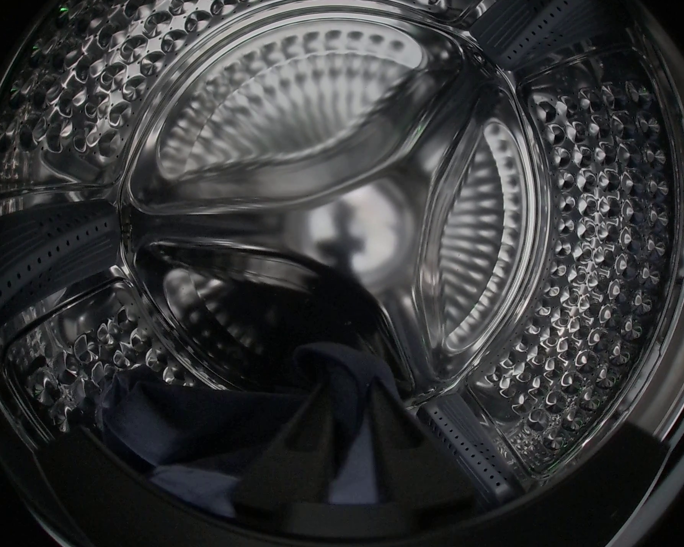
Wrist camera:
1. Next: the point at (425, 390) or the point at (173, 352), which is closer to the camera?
point at (173, 352)
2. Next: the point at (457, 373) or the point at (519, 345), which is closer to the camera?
point at (519, 345)
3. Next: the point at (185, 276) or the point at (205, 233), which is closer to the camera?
point at (205, 233)
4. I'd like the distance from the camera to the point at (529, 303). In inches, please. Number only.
7.4
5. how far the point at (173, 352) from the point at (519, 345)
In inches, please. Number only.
16.3
